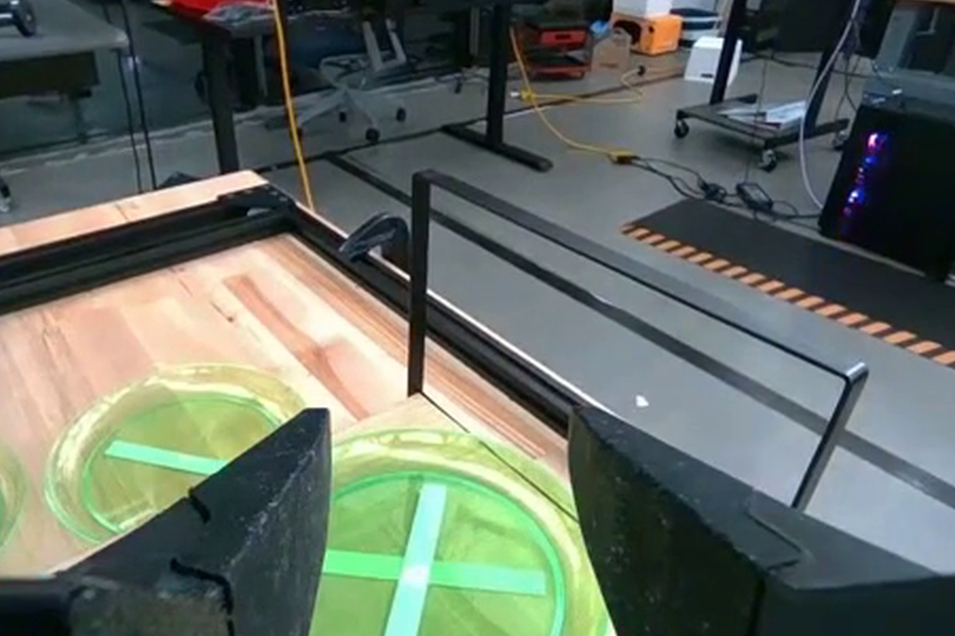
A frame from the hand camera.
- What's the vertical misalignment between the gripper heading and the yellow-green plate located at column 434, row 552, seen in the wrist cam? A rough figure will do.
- 15 centimeters down in the wrist view.
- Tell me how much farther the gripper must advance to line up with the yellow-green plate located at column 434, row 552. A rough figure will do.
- 15 centimeters forward.
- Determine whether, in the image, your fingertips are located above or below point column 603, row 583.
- The fingertips appear above point column 603, row 583 in the image.
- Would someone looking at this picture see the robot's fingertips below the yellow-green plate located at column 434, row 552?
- No.
